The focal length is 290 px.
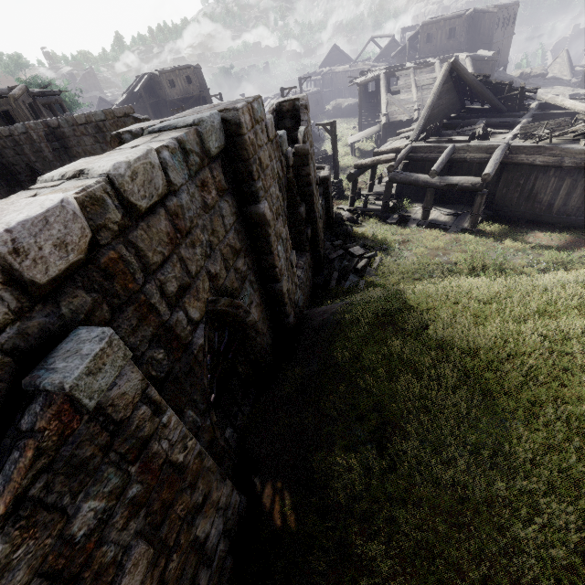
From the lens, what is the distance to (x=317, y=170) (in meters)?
15.0

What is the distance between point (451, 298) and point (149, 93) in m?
52.4

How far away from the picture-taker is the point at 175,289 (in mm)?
3121

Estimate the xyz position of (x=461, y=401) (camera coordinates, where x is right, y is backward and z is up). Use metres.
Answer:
(2.11, -3.65, -1.36)

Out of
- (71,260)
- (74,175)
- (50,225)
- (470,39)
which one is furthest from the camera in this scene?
(470,39)

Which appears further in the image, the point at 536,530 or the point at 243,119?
the point at 243,119

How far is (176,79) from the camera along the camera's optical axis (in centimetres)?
3806

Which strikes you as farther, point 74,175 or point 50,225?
point 74,175

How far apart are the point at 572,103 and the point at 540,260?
11.8 meters

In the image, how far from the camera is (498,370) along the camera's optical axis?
3951 mm

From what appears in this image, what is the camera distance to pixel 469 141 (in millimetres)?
14641

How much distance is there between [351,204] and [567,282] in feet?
47.2

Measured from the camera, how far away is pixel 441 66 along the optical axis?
25531mm

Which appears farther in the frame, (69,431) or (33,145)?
(33,145)

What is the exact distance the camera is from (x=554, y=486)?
9.48 ft

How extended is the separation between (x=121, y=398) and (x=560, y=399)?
464 cm

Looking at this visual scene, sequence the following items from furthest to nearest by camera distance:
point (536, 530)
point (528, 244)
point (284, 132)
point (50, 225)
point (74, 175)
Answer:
1. point (528, 244)
2. point (284, 132)
3. point (536, 530)
4. point (74, 175)
5. point (50, 225)

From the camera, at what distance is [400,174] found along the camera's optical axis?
1531cm

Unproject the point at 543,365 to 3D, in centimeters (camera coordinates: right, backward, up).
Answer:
(325, -378, -94)

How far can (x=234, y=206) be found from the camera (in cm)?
456

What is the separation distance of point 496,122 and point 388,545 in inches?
855

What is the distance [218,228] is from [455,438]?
3.99 metres

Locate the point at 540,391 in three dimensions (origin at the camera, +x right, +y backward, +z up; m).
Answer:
(3.06, -3.60, -1.22)
